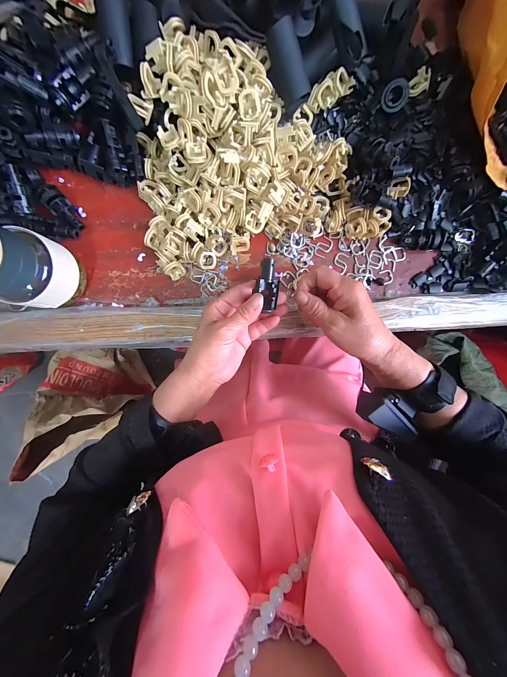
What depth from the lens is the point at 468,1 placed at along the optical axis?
0.980ft

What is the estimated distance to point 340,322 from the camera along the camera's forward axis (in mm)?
226

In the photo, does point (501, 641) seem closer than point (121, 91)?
Yes

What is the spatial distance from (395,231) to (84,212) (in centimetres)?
40.2

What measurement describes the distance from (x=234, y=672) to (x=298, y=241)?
356mm

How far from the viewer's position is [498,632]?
0.107 m

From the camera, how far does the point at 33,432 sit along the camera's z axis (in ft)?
1.638

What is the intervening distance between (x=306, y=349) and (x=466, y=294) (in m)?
0.240

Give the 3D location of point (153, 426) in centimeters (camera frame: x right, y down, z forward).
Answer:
(-9.7, 8.6, 23.3)

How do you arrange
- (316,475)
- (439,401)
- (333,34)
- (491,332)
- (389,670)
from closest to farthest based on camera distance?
1. (389,670)
2. (316,475)
3. (439,401)
4. (333,34)
5. (491,332)

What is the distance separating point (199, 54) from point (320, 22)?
0.130m

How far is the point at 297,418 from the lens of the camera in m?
0.288

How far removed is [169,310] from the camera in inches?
12.02

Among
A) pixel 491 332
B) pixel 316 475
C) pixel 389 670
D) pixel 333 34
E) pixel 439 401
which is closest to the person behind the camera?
pixel 389 670

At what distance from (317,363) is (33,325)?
0.412 m

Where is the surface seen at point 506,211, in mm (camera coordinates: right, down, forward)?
(325, -162, 309)

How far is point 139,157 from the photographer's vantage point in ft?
0.950

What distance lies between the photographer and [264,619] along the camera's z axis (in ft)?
0.383

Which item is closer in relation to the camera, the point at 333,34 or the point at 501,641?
the point at 501,641

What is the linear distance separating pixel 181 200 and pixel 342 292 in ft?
0.708

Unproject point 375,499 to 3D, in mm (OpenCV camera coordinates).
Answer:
(75, 98, 147)

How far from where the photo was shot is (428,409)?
246 mm
